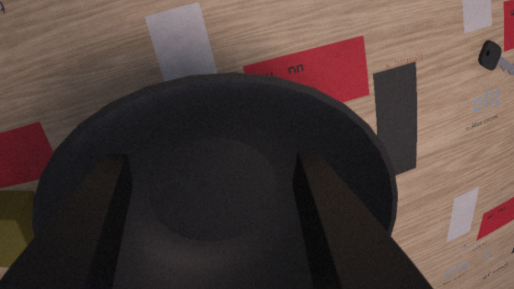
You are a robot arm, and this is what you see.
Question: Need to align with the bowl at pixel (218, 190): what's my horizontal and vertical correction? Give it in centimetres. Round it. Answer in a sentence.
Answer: Before approaching the bowl, the arm must first move 0 centimetres to the right and 6 centimetres down.

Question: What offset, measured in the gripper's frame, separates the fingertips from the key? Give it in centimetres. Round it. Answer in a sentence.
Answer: Relative to the jaws and in their own frame, the key is 19 centimetres to the right, 1 centimetre up and 8 centimetres forward.

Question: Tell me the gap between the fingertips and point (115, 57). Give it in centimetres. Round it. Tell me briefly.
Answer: Straight-line range from the fingertips to point (115, 57): 8 centimetres.

